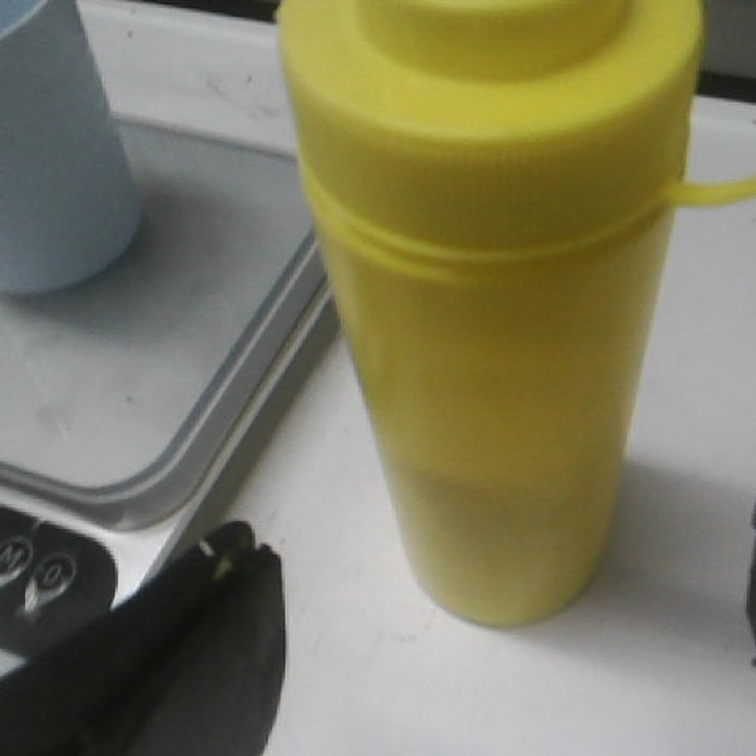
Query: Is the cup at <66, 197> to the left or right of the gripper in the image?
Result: left
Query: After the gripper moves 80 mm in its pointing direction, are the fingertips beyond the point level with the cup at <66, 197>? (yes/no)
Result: no
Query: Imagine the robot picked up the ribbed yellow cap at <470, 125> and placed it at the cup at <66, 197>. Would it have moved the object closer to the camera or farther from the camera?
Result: farther
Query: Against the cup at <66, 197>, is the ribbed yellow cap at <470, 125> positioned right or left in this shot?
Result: right
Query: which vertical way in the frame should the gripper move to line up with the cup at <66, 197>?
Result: up
